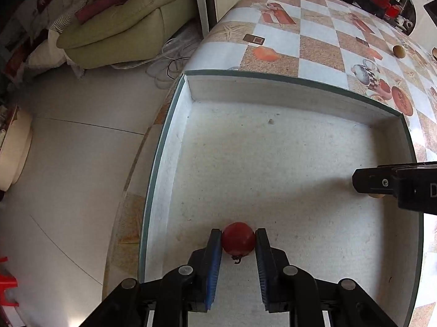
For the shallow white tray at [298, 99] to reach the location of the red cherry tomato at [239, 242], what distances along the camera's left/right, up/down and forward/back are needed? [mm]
left: 51 / down: 107 / back: 34

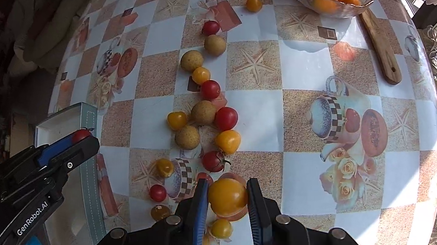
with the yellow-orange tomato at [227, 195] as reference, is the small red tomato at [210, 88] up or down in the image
up

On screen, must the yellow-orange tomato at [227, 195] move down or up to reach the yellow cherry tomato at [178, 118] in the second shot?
up

